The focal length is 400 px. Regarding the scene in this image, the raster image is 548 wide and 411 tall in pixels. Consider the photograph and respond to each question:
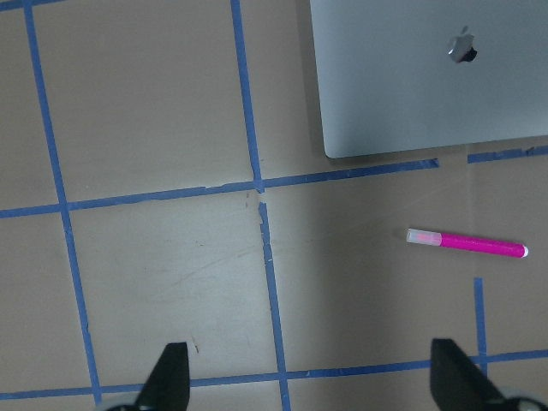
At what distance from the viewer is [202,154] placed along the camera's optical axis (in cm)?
46.5

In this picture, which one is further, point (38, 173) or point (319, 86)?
point (38, 173)

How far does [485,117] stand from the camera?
43.2cm

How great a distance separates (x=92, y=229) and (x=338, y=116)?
325 millimetres

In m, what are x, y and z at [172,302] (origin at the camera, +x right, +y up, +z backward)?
(-0.130, -0.121, -0.490)

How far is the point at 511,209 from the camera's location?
17.72 inches

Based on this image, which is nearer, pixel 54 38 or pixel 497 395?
pixel 497 395

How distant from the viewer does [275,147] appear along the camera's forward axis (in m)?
0.46

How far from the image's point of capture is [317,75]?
17.53 inches

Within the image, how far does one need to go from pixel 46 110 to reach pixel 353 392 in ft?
1.66

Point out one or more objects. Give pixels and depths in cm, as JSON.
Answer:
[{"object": "pen", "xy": [467, 244], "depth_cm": 44.8}]

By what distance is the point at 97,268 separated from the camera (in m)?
0.49

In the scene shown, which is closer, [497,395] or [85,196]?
[497,395]

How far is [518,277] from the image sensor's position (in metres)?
0.46

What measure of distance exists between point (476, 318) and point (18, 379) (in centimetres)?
58.6

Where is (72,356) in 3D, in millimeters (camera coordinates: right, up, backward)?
(-264, -195, -508)

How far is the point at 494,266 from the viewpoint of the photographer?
18.09 inches

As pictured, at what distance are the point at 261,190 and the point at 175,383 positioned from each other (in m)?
0.35
